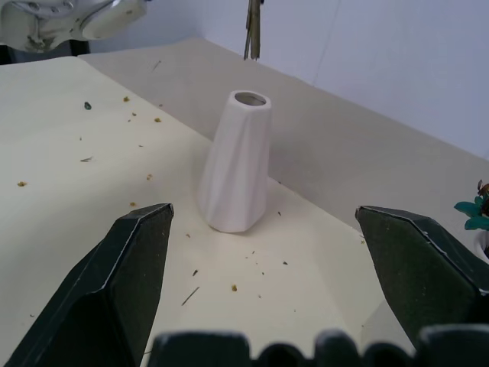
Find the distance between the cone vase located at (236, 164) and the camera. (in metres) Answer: 0.292 m.
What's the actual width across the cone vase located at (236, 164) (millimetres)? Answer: 63 mm.
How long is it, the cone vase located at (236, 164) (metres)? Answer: 0.150 m.
